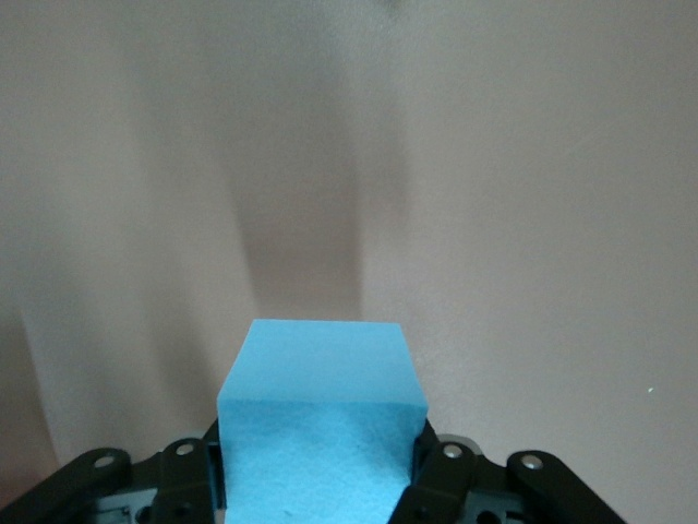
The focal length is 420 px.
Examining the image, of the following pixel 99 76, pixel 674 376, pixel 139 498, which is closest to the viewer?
pixel 139 498

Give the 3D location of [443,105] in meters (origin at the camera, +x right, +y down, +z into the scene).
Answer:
(0.050, -0.088, 0.231)

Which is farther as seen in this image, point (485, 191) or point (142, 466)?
point (485, 191)

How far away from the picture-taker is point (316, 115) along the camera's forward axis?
9.17 inches

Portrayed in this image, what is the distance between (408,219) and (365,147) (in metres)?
0.05

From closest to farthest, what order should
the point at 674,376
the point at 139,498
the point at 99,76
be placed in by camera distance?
the point at 139,498 < the point at 99,76 < the point at 674,376

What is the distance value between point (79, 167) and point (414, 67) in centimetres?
19.8

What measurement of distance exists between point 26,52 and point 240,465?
251 millimetres

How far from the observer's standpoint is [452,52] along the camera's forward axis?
22.5 cm

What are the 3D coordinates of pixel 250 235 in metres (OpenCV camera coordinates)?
(-0.060, -0.018, 0.248)

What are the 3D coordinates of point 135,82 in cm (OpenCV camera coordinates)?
(-11.9, -10.1, 23.1)

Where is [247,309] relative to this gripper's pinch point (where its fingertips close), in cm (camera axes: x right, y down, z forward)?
(-5.4, -3.6, 9.4)

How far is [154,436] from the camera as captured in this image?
27.8 centimetres

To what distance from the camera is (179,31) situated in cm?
22.5

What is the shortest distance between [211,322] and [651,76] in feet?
0.94

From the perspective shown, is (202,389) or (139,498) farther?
(202,389)

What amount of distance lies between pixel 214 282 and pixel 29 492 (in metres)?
0.17

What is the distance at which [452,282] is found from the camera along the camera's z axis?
9.92 inches

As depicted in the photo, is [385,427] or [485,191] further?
[485,191]

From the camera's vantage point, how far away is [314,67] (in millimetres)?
227

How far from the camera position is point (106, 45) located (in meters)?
0.23

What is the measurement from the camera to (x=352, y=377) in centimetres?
12.6

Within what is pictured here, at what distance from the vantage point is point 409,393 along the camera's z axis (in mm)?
121

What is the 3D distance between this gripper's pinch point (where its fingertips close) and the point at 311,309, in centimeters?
10.1

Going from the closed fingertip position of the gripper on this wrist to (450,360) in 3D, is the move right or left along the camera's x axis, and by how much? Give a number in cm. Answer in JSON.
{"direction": "right", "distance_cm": 7.2}

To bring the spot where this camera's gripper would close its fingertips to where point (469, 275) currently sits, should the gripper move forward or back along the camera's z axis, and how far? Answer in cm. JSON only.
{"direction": "forward", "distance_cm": 8.7}

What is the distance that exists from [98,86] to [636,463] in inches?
15.83
